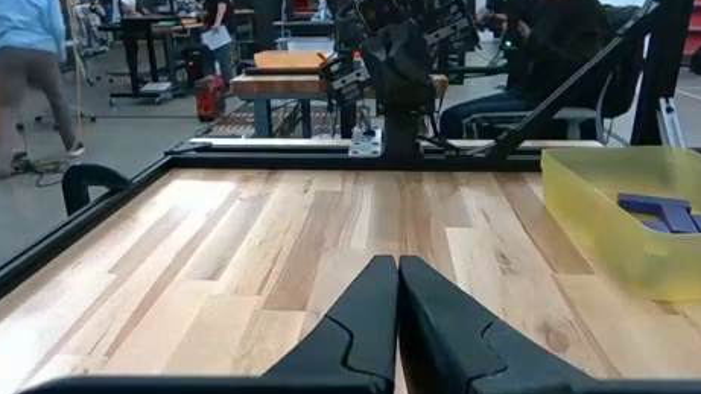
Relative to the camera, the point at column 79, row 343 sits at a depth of 0.376 m.
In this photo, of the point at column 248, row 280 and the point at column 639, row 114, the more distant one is the point at column 639, row 114.
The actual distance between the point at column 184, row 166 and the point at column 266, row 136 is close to 1.002 m.
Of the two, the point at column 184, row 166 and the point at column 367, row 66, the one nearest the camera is the point at column 367, row 66.
